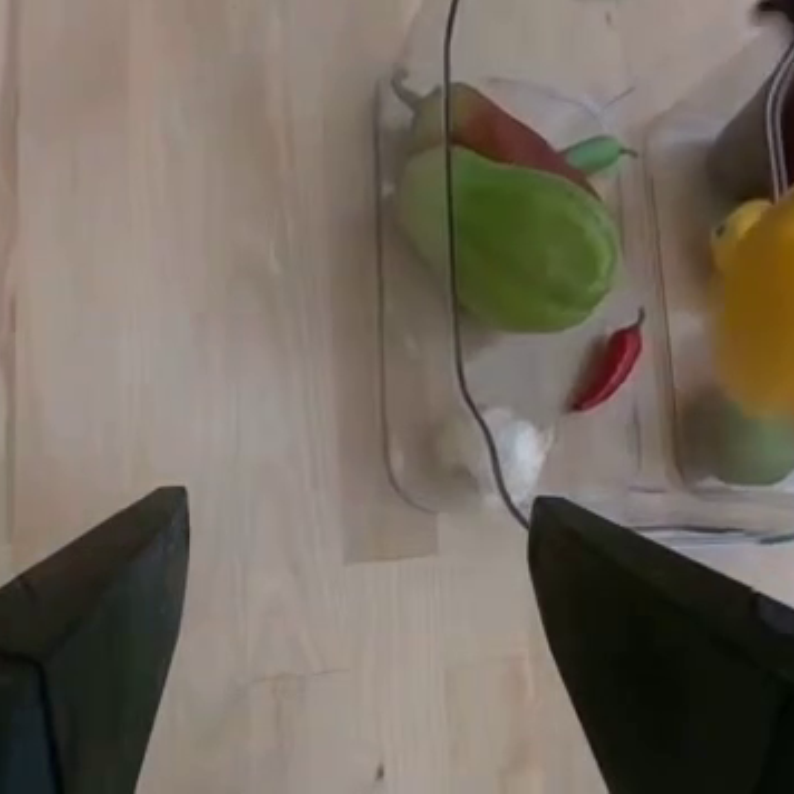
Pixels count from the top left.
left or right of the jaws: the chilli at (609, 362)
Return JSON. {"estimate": "right"}
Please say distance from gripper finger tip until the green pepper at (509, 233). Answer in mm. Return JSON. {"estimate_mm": 236}
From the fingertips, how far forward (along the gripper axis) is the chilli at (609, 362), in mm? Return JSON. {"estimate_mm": 264}
